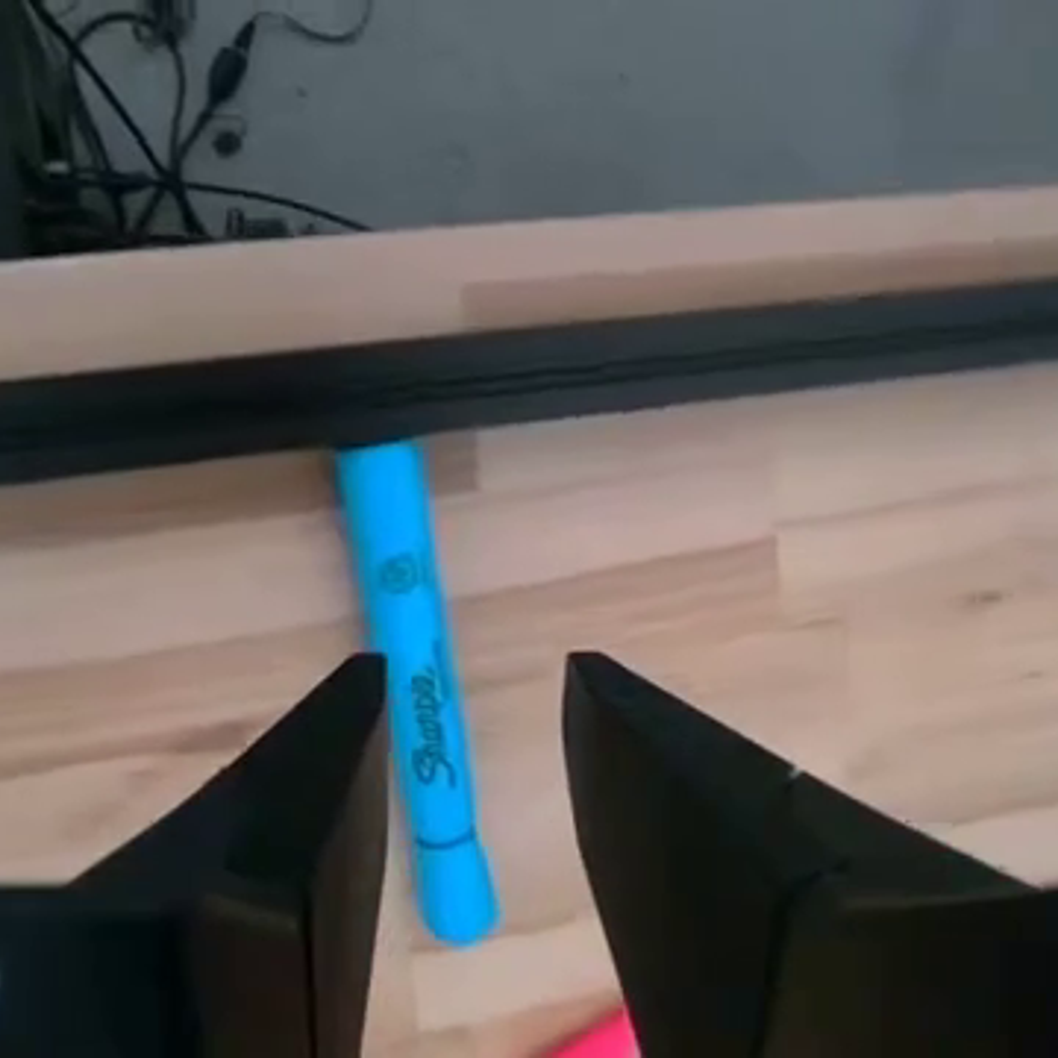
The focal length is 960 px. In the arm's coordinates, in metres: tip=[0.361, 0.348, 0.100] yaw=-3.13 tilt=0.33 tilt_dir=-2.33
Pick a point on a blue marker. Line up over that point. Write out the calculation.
Blue marker: at (377, 471)
Spot straight below the gripper: (333, 571)
Error right in the picture ≈ 0.006 m
Error up in the picture ≈ 0.023 m
Picture right, in the arm's axes = (cos(yaw), sin(yaw)) = (cos(-3.13), sin(-3.13)) = (-1.000, -0.012)
Picture up, in the arm's axes = (-sin(yaw), cos(yaw)) = (0.012, -1.000)
Move = error right · picture right + error up · picture up = 0.006 · (-1.000, -0.012) + 0.023 · (0.012, -1.000) = (-0.006, -0.023) m
Target = tip + move = (0.361, 0.348) + (-0.006, -0.023) = (0.355, 0.325) m
Distance to move = √((-0.006)² + (-0.023)²) = 0.024 m
Lined up before moving (within 0.02 m)? 0.024 ≥ 0.02, so no
